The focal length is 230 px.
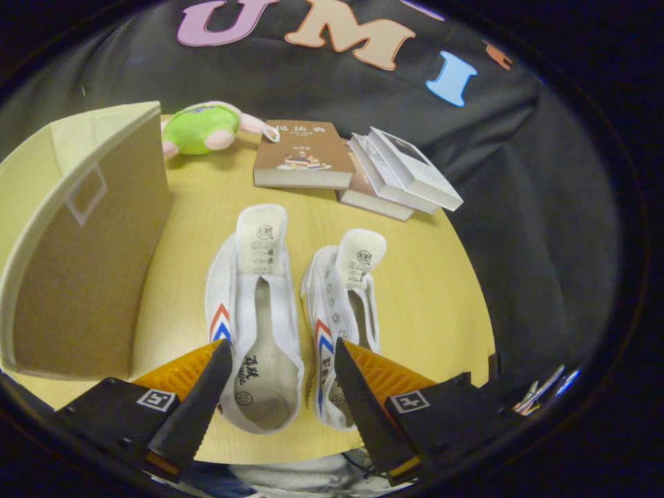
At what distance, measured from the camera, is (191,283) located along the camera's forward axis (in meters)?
0.215

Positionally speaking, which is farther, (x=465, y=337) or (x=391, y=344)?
(x=465, y=337)

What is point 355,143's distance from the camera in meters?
0.528

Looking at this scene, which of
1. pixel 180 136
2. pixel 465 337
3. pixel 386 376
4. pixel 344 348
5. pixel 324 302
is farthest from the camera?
pixel 465 337

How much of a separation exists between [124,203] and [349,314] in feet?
0.759

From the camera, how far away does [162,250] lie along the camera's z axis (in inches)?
8.59

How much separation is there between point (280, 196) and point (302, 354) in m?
0.272

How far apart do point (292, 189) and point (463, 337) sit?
1.441ft

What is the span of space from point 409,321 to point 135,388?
0.339m

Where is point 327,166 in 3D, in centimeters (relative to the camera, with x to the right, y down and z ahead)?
(-0.3, -15.8, 35.6)

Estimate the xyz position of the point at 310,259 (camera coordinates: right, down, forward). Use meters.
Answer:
(-0.029, 0.017, 0.305)

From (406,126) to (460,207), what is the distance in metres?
0.500

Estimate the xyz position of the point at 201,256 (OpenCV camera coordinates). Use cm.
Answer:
(-15.4, 1.0, 23.8)

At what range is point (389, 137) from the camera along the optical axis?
20.57 inches

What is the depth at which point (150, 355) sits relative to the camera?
150 mm

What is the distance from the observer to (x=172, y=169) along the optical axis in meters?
0.294

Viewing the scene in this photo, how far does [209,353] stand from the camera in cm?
11.1

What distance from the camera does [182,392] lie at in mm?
65

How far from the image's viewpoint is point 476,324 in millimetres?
381

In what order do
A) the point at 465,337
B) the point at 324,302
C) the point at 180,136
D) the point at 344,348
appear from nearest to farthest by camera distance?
1. the point at 344,348
2. the point at 324,302
3. the point at 180,136
4. the point at 465,337

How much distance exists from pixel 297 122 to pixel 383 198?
1.125 ft

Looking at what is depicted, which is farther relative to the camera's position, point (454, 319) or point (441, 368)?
point (454, 319)
